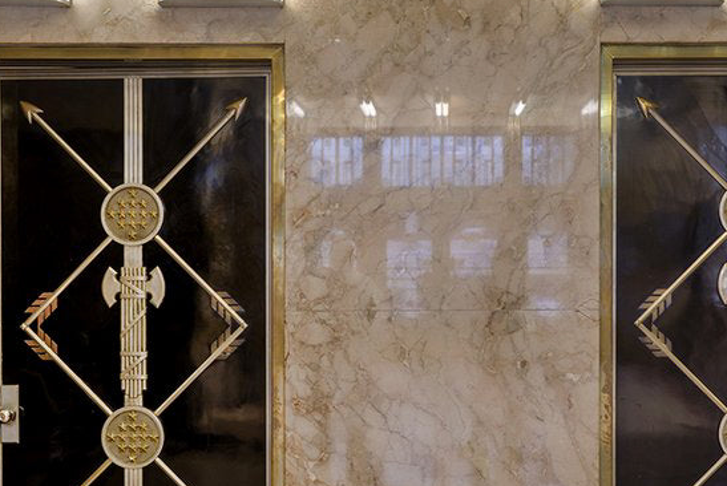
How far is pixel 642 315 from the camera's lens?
3.20 m

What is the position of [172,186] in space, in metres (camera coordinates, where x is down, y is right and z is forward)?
(-0.19, -0.65, 3.31)

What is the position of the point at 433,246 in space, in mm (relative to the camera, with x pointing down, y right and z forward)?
(12, 232, 3109)

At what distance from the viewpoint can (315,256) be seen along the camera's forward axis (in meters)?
3.13

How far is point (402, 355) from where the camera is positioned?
312 centimetres

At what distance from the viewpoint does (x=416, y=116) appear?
10.3 feet

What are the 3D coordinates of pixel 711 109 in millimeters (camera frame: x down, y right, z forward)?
(-454, 1185, 3194)

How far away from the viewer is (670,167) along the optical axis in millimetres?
3202

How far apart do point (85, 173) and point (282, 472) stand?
1.22m

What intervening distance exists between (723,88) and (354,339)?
1.51 meters

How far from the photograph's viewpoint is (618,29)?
3.10m

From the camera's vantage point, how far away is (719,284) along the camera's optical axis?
10.4 feet

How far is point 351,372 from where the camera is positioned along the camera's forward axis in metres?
3.12

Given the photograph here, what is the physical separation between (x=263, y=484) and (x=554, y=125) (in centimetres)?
156

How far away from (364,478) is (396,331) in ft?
1.64

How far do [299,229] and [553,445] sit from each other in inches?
43.2

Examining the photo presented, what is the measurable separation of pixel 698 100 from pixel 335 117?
4.04 ft

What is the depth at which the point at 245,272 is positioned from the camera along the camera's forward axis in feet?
10.8
